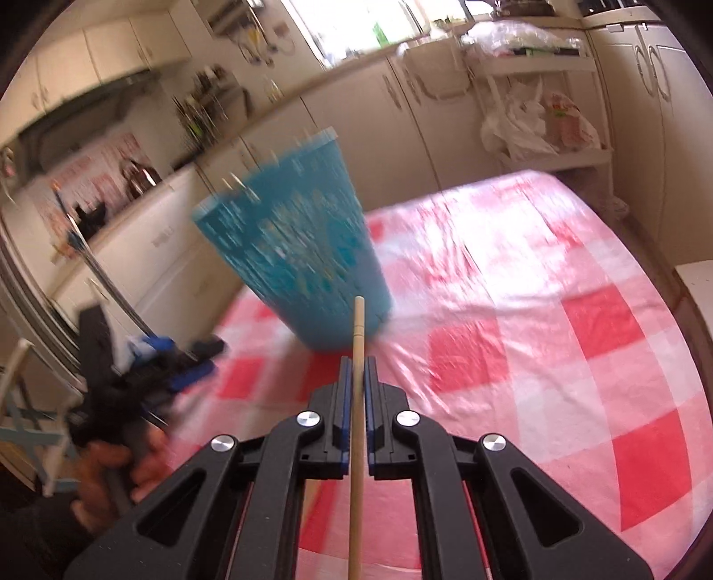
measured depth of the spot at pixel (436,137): 0.852m.
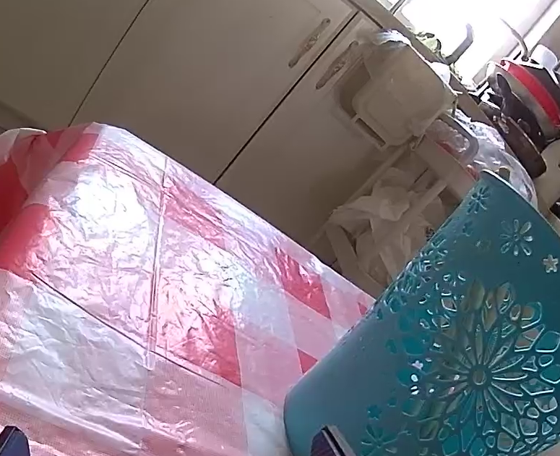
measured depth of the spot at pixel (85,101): 0.970m.
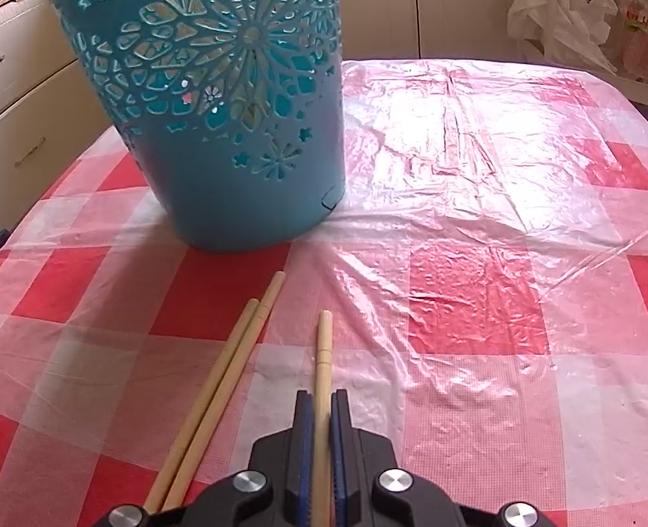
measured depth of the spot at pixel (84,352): 0.161m.
